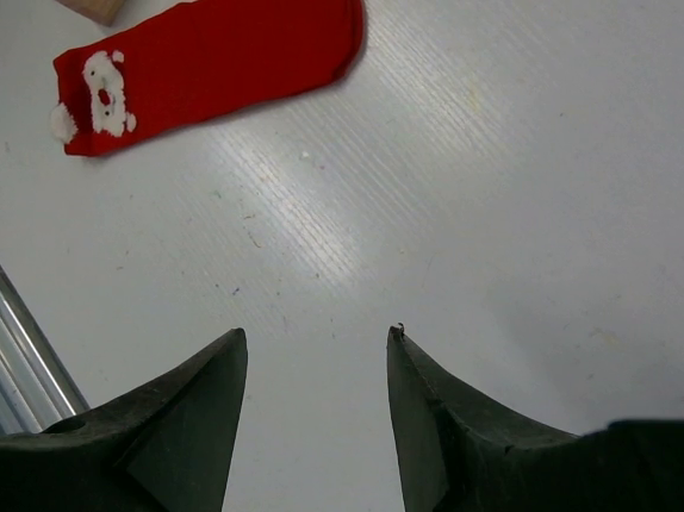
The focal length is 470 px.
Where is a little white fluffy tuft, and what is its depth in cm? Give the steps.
Pixel: (61, 119)
Opposite edges: (53, 110), (70, 140)
Apparent span = sqrt((70 - 53)^2 + (140 - 110)^2) = 34 px
Actual span: about 2.6 cm
Depth = focal length * actual span / apparent span = 470 * 2.6 / 34 = 35.9 cm
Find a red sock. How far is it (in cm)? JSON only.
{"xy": [209, 58], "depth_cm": 31.0}
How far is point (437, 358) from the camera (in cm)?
27.3
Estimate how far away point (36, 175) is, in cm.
39.4
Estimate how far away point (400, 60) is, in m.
0.268
